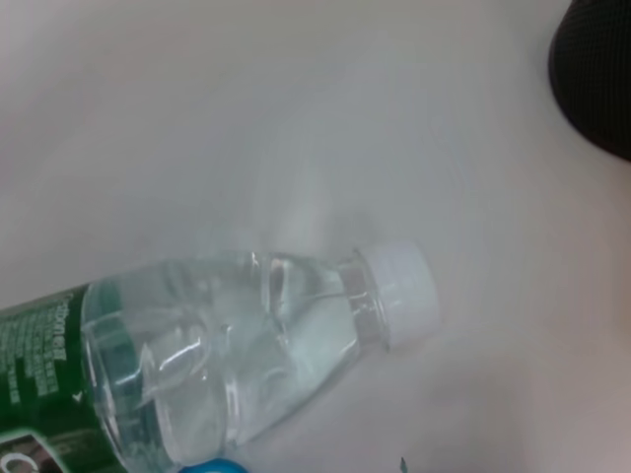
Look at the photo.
Is point (x=288, y=35) less than 400 millimetres out from the lens? Yep.
Is point (x=57, y=364) less than 300 millimetres out from the lens? Yep.
Is point (x=175, y=188) less than 500 millimetres out from the lens? Yep.
